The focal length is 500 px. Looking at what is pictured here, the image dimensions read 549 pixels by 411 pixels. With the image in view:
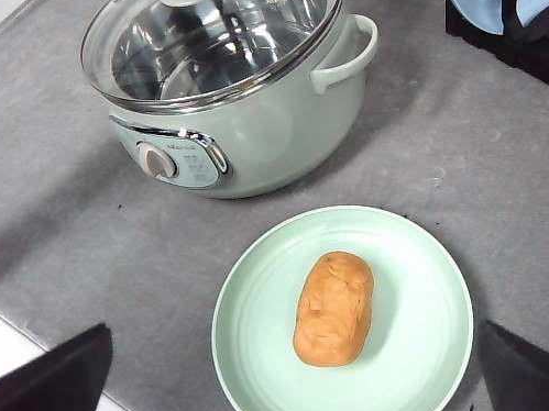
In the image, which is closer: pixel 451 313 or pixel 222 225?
pixel 451 313

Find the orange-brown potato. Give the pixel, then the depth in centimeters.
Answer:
(335, 307), 34.7 centimeters

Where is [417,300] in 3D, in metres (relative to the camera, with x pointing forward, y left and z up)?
(0.379, -0.111, -0.074)

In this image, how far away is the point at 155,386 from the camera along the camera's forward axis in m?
0.410

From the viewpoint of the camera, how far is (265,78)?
1.231ft

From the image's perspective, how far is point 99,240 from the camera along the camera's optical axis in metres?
0.518

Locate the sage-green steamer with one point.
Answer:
(264,144)

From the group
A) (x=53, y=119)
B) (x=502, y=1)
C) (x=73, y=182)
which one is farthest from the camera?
(x=53, y=119)

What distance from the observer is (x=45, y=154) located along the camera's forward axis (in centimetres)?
62.1

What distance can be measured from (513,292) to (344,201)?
0.162 m

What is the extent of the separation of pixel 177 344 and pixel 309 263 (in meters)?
0.132

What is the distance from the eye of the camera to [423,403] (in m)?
0.334

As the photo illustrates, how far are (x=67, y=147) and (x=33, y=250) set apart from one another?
0.465 ft

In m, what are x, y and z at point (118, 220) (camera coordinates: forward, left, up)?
(0.526, 0.162, -0.016)

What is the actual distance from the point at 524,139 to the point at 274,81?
237 millimetres

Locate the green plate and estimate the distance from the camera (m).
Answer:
(264, 379), 0.380 m

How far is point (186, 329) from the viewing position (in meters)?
0.431

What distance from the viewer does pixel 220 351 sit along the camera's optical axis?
38.6 centimetres

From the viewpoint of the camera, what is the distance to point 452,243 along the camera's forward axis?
407mm

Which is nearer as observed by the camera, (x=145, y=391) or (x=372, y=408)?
(x=372, y=408)
